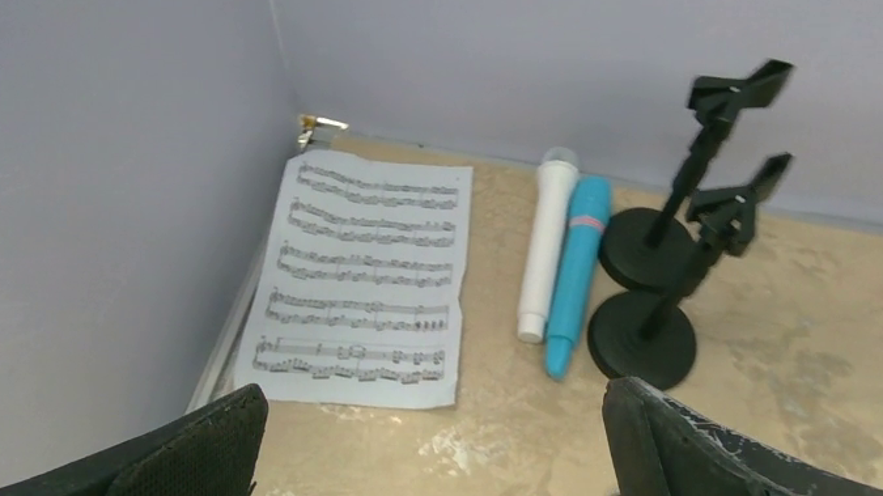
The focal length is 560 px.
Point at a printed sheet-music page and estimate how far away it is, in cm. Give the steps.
Location: (351, 338)
Endpoints: (262, 271), (459, 288)
Apparent size = sqrt((459 - 262)^2 + (288 - 271)^2) = 198 px
Physical size: about 19.7 cm
Distance from the camera = focal length * physical size / apparent size = 560 * 19.7 / 198 = 55.7 cm
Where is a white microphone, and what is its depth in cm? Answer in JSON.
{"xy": [559, 172], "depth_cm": 61.7}
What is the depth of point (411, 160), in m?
0.675
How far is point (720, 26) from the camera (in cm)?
52.0
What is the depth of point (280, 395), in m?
0.513
